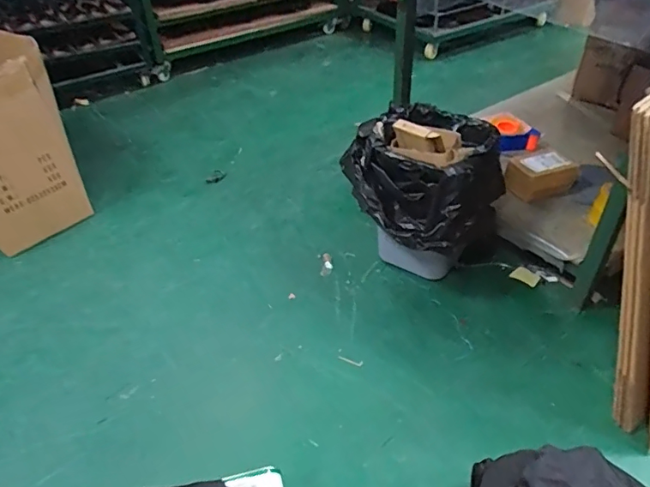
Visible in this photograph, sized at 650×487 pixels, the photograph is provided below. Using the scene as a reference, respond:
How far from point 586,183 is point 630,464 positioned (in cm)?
74.5

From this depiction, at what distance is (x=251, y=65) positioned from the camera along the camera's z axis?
251.4cm

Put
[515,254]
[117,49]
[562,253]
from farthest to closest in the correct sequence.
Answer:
[117,49] > [515,254] > [562,253]

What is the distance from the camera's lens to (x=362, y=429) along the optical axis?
1077 millimetres

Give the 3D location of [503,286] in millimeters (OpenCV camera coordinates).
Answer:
(495, 120, 1382)

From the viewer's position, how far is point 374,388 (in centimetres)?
116.6

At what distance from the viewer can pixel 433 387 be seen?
115.4 centimetres

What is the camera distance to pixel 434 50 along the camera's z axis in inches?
100.54

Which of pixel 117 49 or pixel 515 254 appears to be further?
pixel 117 49

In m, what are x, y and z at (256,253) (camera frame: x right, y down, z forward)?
(-0.205, 0.030, 1.503)

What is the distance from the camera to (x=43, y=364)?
1226 mm

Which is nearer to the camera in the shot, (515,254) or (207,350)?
(207,350)

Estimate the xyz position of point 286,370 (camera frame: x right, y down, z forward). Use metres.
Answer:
(-0.093, 0.311, 1.216)

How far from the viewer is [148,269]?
4.825ft

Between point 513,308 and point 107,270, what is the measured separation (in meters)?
1.154

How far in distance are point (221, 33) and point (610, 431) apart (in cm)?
227.3

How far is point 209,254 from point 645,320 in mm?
1111

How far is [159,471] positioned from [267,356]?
0.345 m

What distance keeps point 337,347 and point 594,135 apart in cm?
122.3

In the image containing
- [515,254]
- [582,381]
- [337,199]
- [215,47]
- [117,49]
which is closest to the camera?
[582,381]

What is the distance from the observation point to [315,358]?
1241 mm

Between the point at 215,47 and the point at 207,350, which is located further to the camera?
the point at 215,47

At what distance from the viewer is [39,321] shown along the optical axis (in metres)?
1.286
